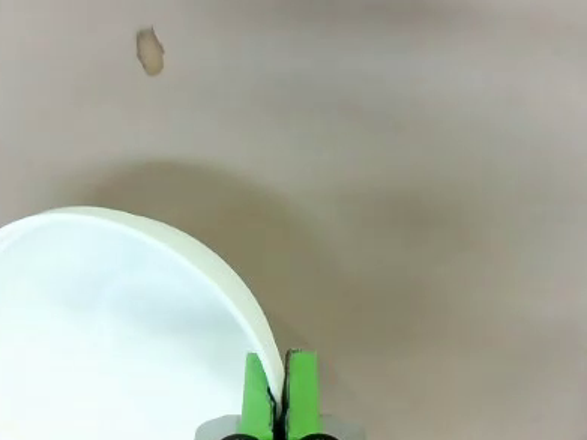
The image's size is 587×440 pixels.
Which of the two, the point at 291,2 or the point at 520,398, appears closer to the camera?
the point at 291,2

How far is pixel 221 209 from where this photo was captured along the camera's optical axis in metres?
0.189

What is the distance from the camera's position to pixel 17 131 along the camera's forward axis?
192 mm

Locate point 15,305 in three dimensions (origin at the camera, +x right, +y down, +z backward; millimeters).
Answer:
(-91, 28, -162)

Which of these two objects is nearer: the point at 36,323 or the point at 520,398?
the point at 36,323

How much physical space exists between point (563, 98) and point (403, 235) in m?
0.073

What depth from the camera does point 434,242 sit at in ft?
0.598

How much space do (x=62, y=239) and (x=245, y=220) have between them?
0.063 meters

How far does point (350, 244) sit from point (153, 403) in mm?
88

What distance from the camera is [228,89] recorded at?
0.177 meters

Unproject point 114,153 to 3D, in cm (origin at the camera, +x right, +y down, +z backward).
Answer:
(-6.5, -2.4, -18.9)

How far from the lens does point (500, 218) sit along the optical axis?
0.177 m

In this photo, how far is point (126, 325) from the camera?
169 mm

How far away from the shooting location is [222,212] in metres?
0.189

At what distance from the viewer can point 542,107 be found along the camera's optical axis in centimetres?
16.5

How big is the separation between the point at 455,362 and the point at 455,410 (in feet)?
0.074

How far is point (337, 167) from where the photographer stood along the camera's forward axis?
0.590ft

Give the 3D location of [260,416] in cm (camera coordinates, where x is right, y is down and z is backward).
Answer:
(-0.7, 4.6, -12.1)

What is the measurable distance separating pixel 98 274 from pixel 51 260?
0.052 ft

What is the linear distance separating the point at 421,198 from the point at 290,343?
0.072 meters

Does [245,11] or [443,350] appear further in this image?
[443,350]
